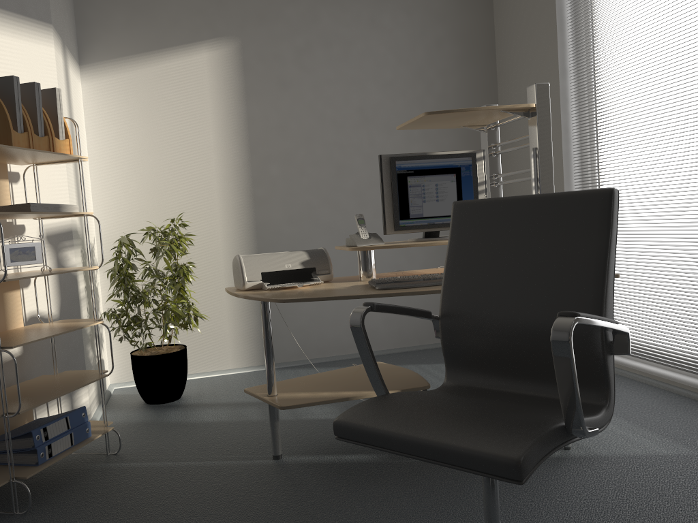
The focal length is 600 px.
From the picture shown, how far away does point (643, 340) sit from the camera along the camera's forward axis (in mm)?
3492

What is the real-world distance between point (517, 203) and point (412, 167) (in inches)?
45.7

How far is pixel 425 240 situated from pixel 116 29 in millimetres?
2623

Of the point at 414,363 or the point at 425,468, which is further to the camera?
the point at 414,363

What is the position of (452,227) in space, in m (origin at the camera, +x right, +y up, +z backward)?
(0.32, 0.11, -1.85)

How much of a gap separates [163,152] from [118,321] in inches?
48.5

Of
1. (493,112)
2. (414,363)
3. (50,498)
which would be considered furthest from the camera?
(414,363)

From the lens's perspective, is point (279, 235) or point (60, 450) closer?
point (60, 450)

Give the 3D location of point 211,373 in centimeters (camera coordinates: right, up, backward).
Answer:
(-96, -78, -421)

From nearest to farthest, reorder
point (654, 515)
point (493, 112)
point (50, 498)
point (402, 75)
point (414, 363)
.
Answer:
1. point (654, 515)
2. point (50, 498)
3. point (493, 112)
4. point (414, 363)
5. point (402, 75)

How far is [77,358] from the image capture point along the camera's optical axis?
10.5 ft

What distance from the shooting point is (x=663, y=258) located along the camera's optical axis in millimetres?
3428

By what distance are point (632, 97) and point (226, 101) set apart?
102 inches

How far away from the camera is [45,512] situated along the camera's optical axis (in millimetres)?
2261

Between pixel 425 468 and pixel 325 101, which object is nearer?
pixel 425 468

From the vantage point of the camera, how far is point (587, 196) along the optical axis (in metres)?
1.60

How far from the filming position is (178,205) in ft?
13.5

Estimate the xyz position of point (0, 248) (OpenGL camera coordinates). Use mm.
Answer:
(-1579, 57, -2737)

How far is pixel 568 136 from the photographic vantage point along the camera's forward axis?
396 centimetres

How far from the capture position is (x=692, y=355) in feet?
10.3

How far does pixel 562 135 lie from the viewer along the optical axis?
3.95 meters

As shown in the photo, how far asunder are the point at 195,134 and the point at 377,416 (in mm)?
3179

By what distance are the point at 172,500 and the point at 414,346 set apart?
2604 mm
